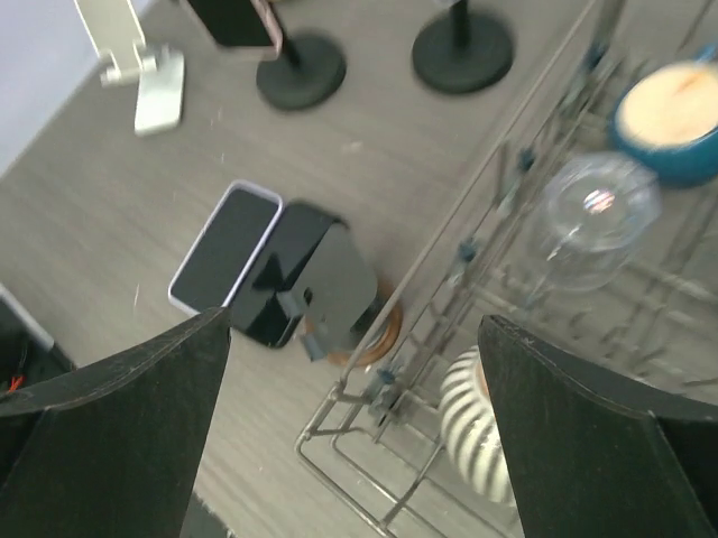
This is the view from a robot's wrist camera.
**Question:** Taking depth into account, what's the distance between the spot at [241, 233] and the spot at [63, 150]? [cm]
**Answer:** 32.6 centimetres

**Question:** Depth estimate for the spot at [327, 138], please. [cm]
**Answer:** I'd say 49.4 centimetres.

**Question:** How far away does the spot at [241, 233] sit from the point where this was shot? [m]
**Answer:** It's about 0.469 metres away.

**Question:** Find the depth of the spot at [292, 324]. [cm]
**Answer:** About 42.7 centimetres from the camera.

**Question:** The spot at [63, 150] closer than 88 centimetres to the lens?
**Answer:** Yep

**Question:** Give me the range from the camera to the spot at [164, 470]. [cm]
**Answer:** Roughly 10.1 centimetres from the viewpoint.

